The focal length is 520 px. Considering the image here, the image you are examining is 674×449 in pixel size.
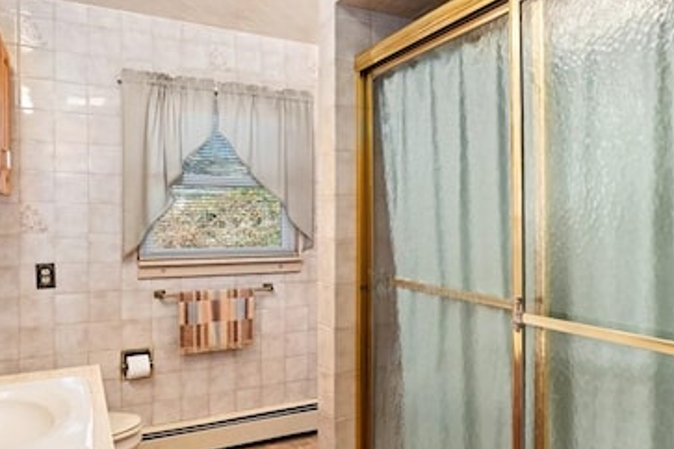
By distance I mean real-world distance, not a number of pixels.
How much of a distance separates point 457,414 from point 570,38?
1017 mm

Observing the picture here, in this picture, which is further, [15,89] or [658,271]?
[15,89]

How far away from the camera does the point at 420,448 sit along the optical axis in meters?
1.60

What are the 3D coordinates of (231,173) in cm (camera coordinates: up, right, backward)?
(30, -63, -309)

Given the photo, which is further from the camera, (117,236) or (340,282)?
(117,236)

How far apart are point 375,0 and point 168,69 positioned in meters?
1.57

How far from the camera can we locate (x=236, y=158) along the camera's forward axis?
3084 mm

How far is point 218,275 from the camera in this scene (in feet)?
10.0

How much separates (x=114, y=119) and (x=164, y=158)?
0.32m

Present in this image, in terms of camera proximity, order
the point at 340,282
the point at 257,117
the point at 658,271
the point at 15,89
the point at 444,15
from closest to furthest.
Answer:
the point at 658,271 → the point at 444,15 → the point at 340,282 → the point at 15,89 → the point at 257,117

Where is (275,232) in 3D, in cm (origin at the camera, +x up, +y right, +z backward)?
(-5, -38, -324)

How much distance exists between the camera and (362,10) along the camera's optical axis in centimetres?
185

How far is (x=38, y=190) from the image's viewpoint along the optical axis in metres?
2.64

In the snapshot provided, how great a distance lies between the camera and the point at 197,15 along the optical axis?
2.83m

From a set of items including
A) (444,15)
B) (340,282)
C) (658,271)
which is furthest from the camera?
(340,282)

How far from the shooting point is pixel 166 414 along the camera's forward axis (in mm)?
2931

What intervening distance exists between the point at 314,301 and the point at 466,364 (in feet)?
6.39

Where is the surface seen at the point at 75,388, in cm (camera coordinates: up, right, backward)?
(-54, -86, -170)

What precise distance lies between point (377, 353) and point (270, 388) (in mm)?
1583

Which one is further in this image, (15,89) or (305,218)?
(305,218)

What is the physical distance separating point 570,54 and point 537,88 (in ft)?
0.31

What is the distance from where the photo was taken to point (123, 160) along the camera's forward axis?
279cm

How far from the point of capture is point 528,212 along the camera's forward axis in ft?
3.88
